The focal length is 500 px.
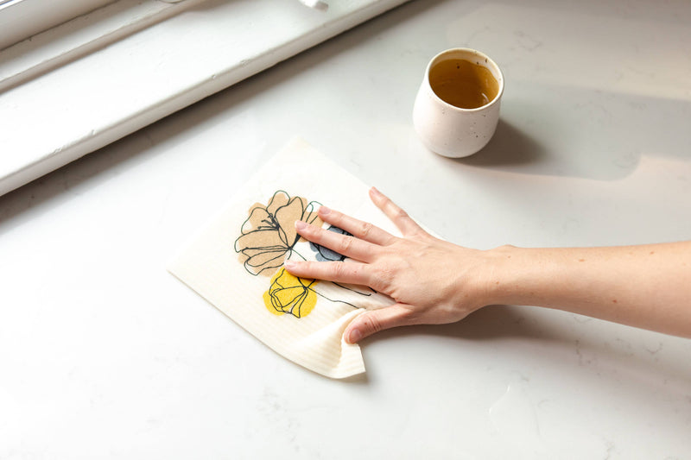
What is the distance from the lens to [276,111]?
0.72 m

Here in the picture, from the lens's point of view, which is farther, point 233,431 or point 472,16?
point 472,16

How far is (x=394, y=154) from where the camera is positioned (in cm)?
69

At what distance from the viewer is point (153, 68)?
0.69 metres

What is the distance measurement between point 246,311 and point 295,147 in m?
0.23

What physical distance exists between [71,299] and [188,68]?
341 millimetres

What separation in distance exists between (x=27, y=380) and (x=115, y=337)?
4.0 inches

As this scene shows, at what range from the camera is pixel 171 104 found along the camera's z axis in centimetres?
69

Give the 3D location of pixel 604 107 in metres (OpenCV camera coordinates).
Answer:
(0.38, -0.18, 0.73)

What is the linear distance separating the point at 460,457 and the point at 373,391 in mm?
115

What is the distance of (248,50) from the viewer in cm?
71

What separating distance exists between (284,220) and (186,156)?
171 millimetres

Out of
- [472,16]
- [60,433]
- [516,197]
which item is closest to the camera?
[60,433]

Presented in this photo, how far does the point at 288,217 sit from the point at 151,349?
23cm

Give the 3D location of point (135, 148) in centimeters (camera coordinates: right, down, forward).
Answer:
(-29, -11, 69)

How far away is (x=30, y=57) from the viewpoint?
677 millimetres

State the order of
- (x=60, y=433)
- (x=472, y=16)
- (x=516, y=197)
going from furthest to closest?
(x=472, y=16) → (x=516, y=197) → (x=60, y=433)

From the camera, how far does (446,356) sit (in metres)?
0.58

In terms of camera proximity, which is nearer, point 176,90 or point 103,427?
point 103,427

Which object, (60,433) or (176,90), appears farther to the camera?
(176,90)

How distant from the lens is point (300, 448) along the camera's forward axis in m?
0.54

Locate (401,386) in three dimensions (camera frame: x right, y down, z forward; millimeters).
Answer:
(63, 177, 568)

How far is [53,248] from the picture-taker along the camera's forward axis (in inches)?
24.9
